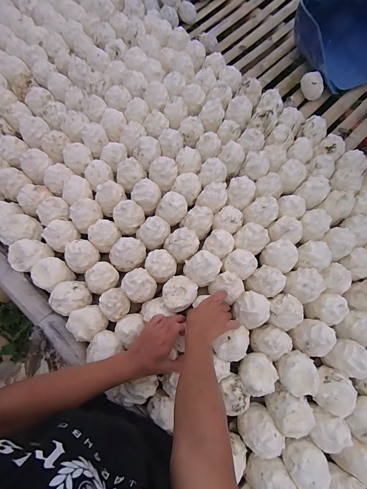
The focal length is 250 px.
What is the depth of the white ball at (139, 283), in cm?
65.6
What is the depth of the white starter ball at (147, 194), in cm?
72.2
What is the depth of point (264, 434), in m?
0.534
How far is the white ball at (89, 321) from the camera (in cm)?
62.0
